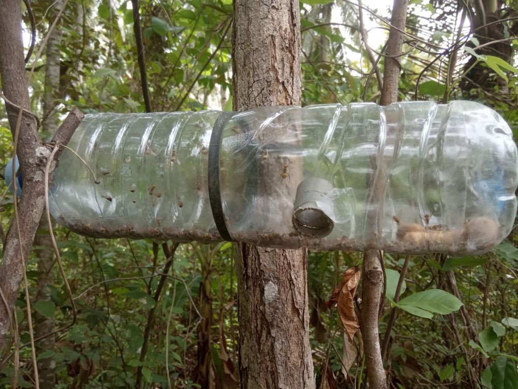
the black cable tie located at (x=215, y=175) or the broad green leaf located at (x=432, y=301) nearer to camera
Answer:
black cable tie
Which object is bigger overall: the black cable tie located at (x=215, y=175) or the blue object located at (x=10, y=177)?
Answer:
black cable tie
Give the true size of the broad green leaf located at (x=432, y=301) along its longest axis. Answer in cm. Roughly is fine. Digits only.
Answer:
9
I want to know how far the blue object located at (x=10, y=177) is from the camera. Answer in cm. Roughly is fine. Digits only.
Answer:
61
